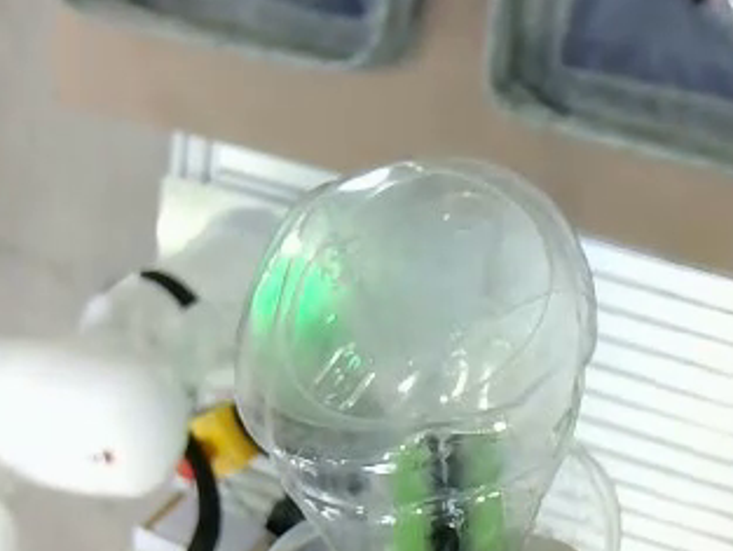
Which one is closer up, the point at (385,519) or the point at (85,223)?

The point at (385,519)

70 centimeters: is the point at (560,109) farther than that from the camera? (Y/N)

N

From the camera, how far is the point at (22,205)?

205.4 centimeters

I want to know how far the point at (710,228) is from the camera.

57.9 centimeters

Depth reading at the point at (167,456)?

58.0 centimeters

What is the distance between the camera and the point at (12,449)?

53.7 centimeters

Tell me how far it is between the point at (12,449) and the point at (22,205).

167.0 centimeters

